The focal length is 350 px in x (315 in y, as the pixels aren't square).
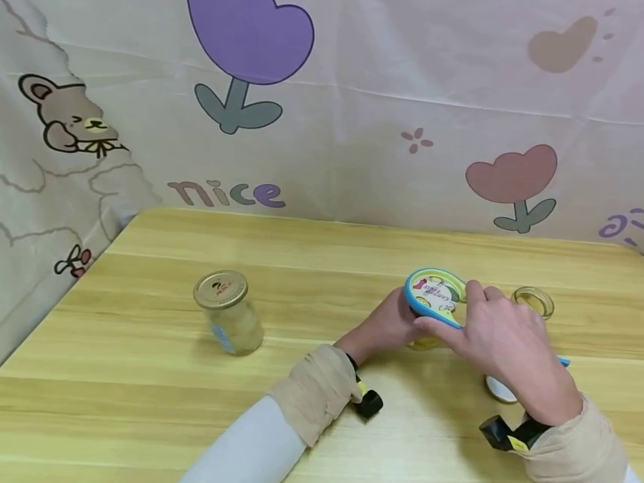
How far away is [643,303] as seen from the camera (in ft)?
1.732

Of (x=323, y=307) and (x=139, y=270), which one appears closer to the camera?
(x=323, y=307)

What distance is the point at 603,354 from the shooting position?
18.09 inches

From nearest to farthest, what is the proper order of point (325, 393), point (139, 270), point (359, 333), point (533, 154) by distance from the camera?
point (325, 393)
point (359, 333)
point (533, 154)
point (139, 270)

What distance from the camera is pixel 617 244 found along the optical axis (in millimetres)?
620

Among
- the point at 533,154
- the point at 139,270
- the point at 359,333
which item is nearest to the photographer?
the point at 359,333

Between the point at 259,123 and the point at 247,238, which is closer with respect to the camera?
the point at 259,123

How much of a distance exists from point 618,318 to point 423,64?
1.799 feet

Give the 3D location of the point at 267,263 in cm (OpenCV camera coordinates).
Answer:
(-8.9, 4.2, 61.9)

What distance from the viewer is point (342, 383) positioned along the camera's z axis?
40.1 centimetres

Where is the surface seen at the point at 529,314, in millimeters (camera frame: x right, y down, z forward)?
(217, 87, 337)

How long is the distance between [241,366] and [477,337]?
31.1 centimetres

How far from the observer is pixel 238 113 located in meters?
0.522

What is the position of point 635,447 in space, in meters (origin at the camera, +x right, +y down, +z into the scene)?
(0.385, 0.287, 0.378)

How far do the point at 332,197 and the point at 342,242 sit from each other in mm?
93

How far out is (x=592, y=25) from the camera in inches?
13.62

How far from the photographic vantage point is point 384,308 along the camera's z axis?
0.450 meters

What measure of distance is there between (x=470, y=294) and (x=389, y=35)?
13.78 inches

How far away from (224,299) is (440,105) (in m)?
0.386

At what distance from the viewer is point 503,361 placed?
12.09 inches

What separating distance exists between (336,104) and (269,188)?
226mm

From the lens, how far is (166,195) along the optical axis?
70.2 cm

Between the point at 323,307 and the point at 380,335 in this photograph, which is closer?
the point at 380,335
